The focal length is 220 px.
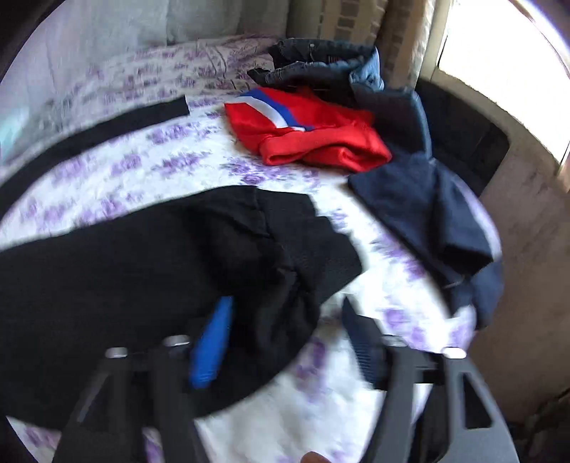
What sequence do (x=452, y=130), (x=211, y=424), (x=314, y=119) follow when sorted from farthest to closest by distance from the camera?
(x=452, y=130)
(x=314, y=119)
(x=211, y=424)

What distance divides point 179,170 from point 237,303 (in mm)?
145

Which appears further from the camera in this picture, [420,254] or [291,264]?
[420,254]

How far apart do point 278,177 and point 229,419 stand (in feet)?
0.590

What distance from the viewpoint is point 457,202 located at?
6.59 inches

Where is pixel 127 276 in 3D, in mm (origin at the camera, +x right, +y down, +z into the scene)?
(-92, 19, 103)

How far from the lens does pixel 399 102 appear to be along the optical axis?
0.661 ft

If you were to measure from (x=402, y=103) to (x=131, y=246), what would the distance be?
12.09 inches

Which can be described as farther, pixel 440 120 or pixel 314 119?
pixel 440 120

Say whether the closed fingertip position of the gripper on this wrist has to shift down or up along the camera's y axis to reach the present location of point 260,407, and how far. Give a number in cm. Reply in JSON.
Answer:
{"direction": "down", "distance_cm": 3.8}

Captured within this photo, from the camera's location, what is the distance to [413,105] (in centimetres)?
18.8

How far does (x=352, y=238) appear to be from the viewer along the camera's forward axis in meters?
0.150

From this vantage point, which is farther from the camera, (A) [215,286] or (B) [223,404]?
(A) [215,286]

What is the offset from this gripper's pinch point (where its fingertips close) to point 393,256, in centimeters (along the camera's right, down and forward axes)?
(7.7, -2.7, 1.6)

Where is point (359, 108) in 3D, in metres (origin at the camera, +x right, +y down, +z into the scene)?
(0.107, -0.196, 0.262)

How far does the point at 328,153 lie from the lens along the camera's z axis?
195mm

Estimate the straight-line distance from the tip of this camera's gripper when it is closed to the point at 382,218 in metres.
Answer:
0.104

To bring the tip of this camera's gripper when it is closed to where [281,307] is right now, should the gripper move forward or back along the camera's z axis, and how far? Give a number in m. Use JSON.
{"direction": "back", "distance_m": 0.028}

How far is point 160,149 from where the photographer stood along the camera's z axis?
8.06 inches

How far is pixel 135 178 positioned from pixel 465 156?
1.974 ft

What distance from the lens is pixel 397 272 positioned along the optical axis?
0.447 feet

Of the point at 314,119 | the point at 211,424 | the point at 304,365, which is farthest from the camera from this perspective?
the point at 314,119

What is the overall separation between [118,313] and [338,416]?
12.5 centimetres

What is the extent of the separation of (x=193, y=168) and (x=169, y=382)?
182 millimetres

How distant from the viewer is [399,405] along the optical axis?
4.3 centimetres

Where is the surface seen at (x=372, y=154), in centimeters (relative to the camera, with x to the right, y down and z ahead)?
(9.0, -9.2, 20.2)

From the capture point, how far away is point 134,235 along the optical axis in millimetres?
119
